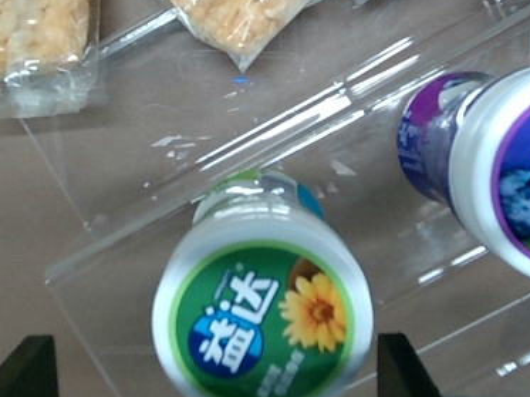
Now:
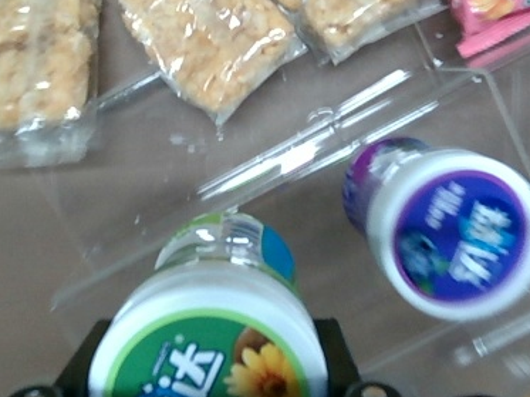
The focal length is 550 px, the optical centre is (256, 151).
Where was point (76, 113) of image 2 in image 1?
[74, 56]
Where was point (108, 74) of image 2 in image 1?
[112, 18]
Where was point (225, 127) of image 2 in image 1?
[249, 74]
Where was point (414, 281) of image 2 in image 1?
[518, 234]
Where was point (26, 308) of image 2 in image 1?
[21, 286]
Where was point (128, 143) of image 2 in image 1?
[136, 96]
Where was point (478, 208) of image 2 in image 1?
out of view
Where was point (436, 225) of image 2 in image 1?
out of view
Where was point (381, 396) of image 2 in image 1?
on the gripper
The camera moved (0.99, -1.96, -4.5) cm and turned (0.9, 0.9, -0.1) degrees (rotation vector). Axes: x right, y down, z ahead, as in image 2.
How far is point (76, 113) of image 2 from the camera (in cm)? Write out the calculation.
Same point in image 1: (74, 56)
Lens distortion: small
Corrected for the turn = (74, 56) rotated by (-0.9, -0.9, 0.1) degrees = (65, 64)
Parallax in y = 64 − 113 = -49 px
Pixels from centre = 64 − 151 = -87 px
Depth = (focal length × move down − pixels from centre × move ahead) / parallax = (550 × (-1.96) − (-87) × (-4.5)) / (-49) = (-1078 − 391.5) / (-49) = -1469.5 / (-49) = 30.0 cm
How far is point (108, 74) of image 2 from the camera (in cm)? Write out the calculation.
Same point in image 1: (112, 18)
Lens distortion: small
Corrected for the turn = (112, 18) rotated by (-0.9, -0.9, 0.1) degrees = (104, 26)
Parallax in y = 26 − 74 = -48 px
Pixels from centre = 26 − 151 = -125 px
Depth = (focal length × move down − pixels from centre × move ahead) / parallax = (550 × (-1.96) − (-125) × (-4.5)) / (-48) = (-1078 − 562.5) / (-48) = -1640.5 / (-48) = 34.2 cm
